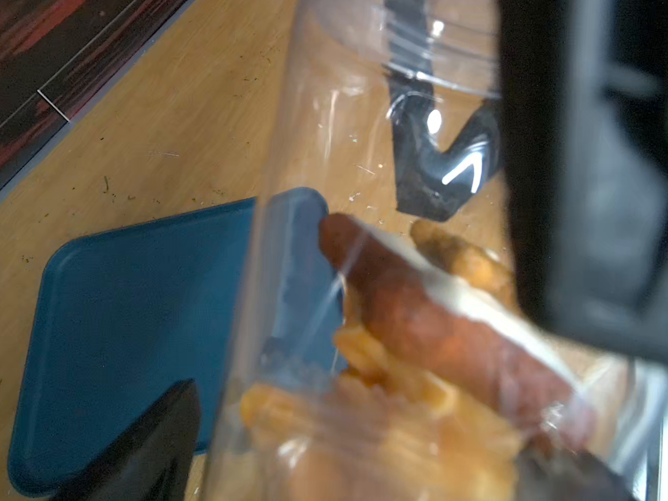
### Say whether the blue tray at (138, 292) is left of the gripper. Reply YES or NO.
YES

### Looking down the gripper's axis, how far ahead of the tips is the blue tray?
21.8 cm

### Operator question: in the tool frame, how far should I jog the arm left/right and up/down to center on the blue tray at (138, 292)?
20.9 cm to the left, then 14.9 cm down

